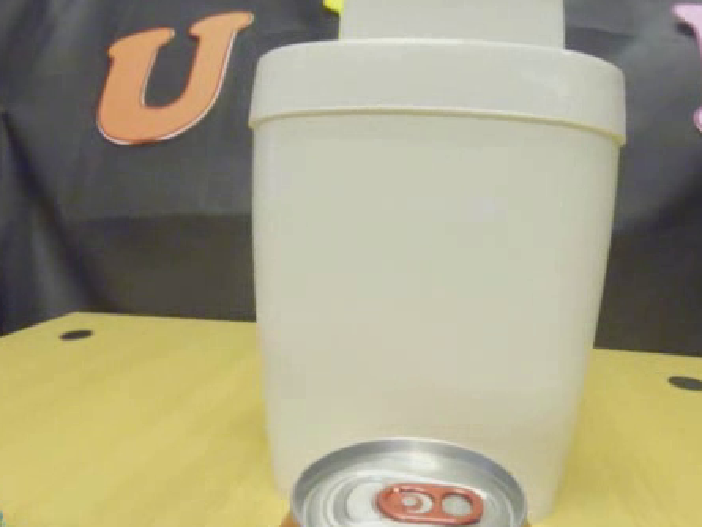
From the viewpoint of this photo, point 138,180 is 85.2 centimeters away.
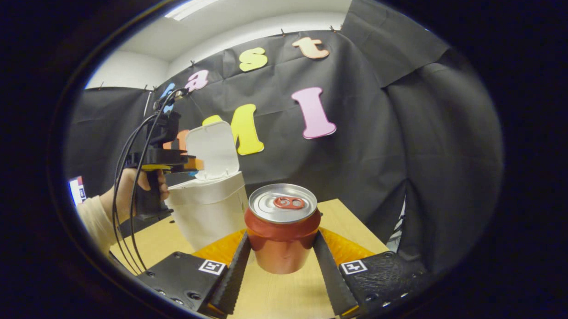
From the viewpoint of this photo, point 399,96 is 45.9 centimeters away.
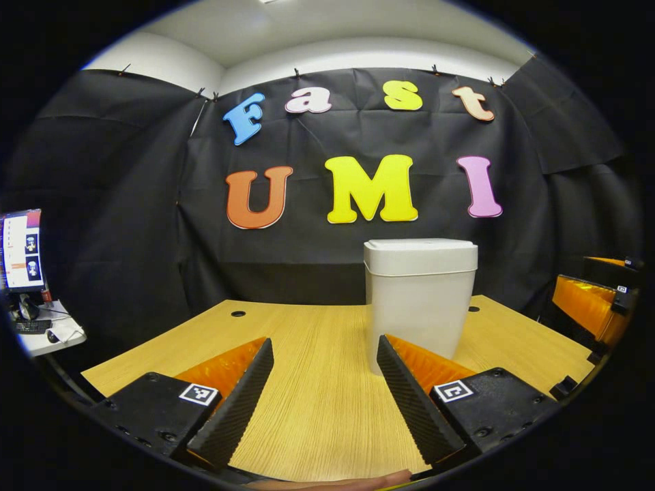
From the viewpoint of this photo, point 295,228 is 79.9 centimeters away.
